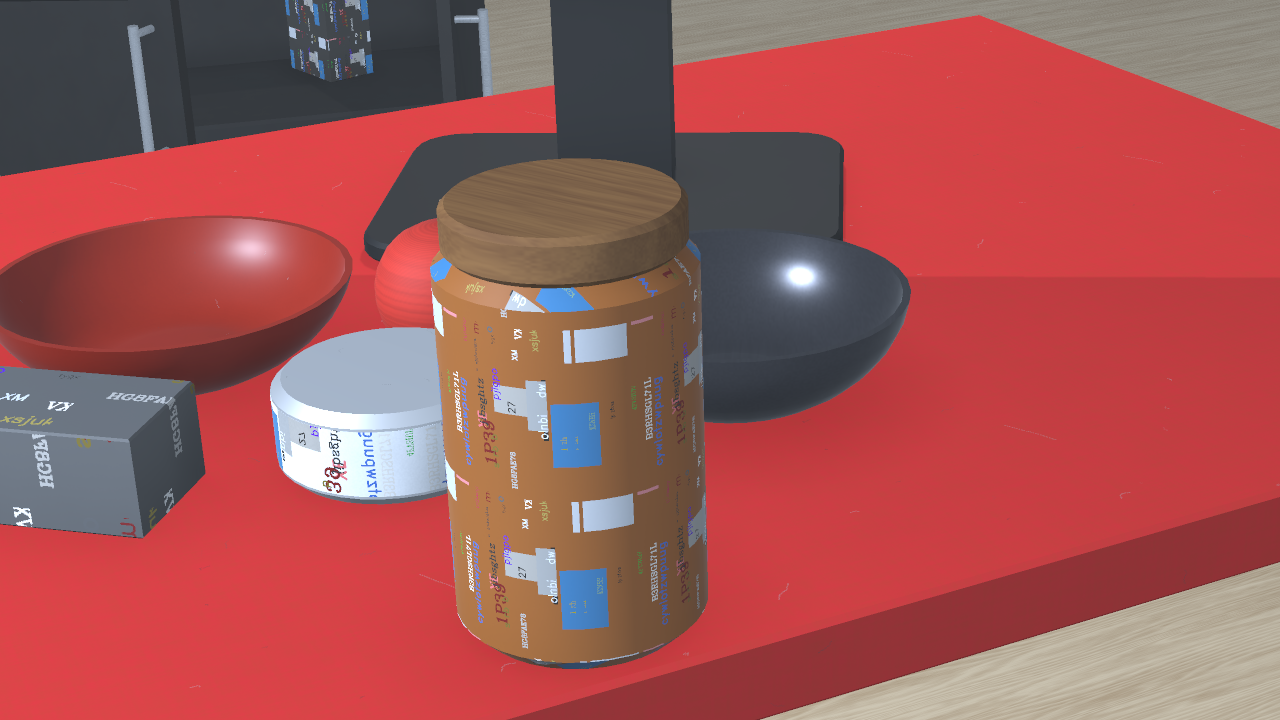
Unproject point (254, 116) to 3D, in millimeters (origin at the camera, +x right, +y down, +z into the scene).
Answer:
(-454, -287, 2474)

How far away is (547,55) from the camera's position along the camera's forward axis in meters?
4.121

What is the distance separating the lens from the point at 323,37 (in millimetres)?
2578

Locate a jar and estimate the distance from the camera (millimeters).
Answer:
(572, 409), 594 millimeters

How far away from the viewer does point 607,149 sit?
1012 mm

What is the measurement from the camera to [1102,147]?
1073 mm

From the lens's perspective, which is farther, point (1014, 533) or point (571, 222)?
point (1014, 533)

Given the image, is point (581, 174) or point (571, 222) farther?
point (581, 174)

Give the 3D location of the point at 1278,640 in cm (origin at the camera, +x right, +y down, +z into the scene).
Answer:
(63.0, 27.7, 207.2)

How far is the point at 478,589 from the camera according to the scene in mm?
633

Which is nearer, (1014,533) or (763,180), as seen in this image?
(1014,533)

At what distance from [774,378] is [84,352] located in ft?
0.838

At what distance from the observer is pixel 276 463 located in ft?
2.530

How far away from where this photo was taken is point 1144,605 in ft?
7.027

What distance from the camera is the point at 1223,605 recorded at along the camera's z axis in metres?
2.137

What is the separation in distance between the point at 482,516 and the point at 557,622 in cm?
3.9

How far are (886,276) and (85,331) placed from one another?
33.1 cm

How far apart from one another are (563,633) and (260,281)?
32.7 centimetres
